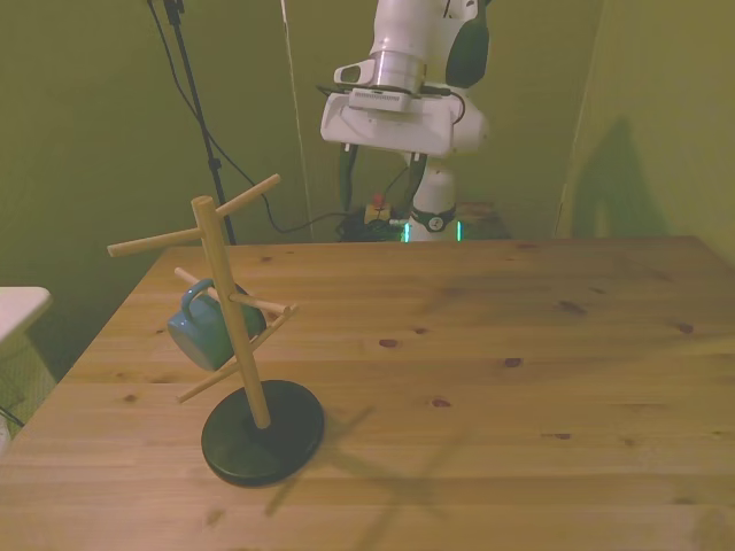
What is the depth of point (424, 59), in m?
0.632
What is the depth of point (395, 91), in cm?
62.9
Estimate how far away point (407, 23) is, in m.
0.605
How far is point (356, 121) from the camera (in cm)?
66.1
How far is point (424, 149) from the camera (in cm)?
63.5
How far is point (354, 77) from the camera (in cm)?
64.0
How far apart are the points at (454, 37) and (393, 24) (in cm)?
11.6
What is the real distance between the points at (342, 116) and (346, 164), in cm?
7.0
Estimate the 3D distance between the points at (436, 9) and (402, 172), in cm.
22.5
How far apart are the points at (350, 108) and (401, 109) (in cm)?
7.8
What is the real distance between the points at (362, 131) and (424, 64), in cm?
12.4
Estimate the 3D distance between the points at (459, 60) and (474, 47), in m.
0.027
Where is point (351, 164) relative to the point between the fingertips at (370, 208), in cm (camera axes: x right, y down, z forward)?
-2.8, -6.6, -0.2
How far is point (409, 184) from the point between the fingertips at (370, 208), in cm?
7.2
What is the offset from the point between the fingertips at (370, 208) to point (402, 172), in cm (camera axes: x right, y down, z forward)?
4.6, -4.7, -3.2
